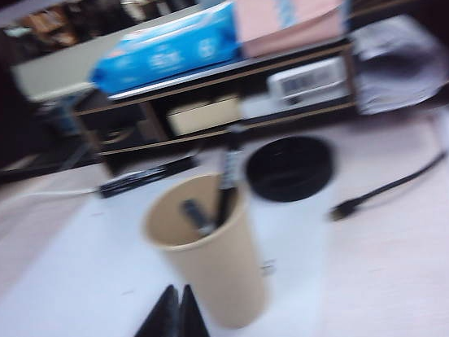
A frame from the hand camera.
Prompt: whats the distance to the black round lid from the gripper fingers
Answer in inches. Number only.
Response: 12.7

Prompt: Under 3 in from my fingertips to the cup?
Response: nope

